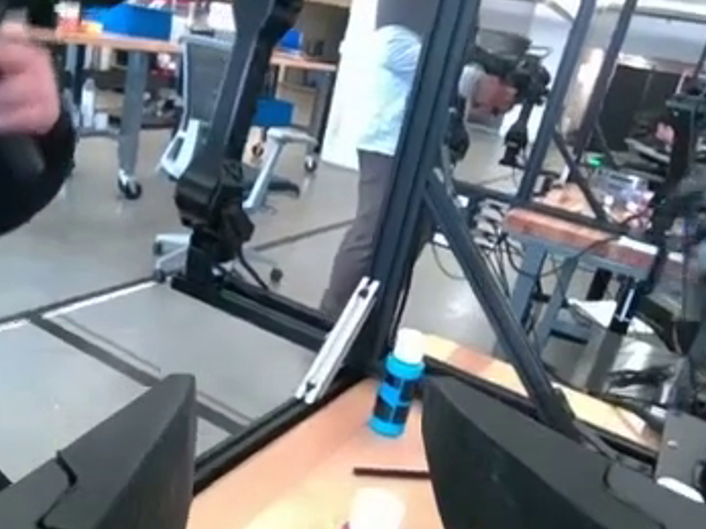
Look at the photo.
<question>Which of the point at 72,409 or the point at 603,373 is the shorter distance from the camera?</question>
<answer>The point at 72,409</answer>
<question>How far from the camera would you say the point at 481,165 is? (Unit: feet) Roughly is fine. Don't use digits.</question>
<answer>Seven feet</answer>
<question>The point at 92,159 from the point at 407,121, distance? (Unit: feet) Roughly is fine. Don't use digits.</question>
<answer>Sixteen feet</answer>
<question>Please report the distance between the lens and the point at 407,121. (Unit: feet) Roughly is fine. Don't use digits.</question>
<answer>Two feet</answer>
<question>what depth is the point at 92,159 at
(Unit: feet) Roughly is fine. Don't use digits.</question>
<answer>Sixteen feet</answer>
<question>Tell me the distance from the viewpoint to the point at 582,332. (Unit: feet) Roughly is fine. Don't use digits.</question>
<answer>Eleven feet</answer>
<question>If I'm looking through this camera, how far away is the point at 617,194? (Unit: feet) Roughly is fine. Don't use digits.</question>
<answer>Seven feet</answer>
